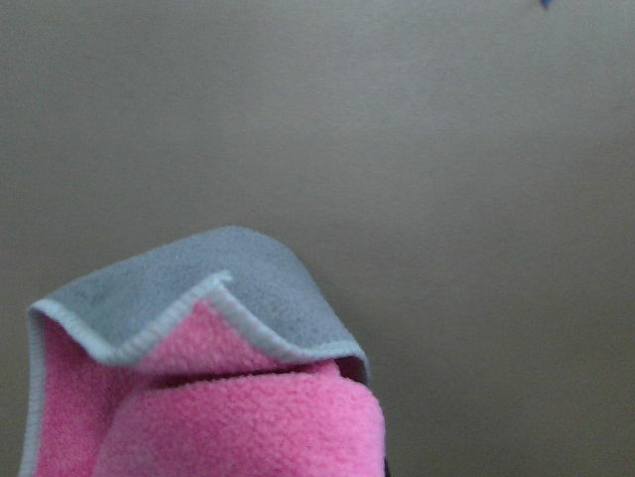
The spot at (242, 164) — depth? Give it in centimetres. Roughly is fine.
22 cm.

The spot at (411, 209) — depth? Give it in centimetres. Roughly is fine.
23 cm.

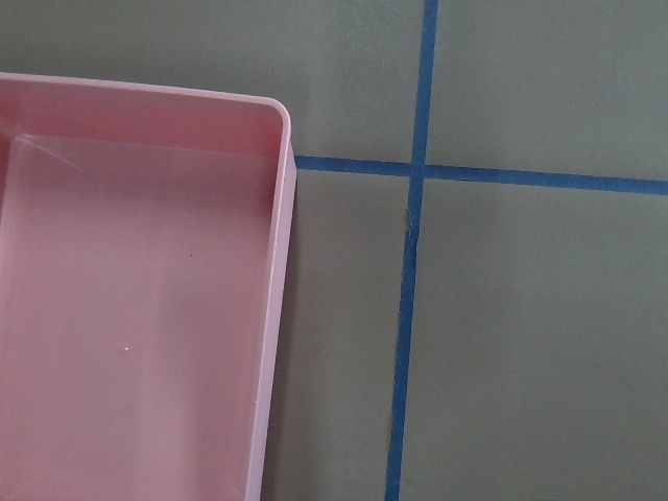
The spot at (493, 151) — depth? Give it in centimetres. Roughly is fine.
36 cm.

The spot at (414, 329) — depth? Give it in centimetres. Roughly is fine.
36 cm.

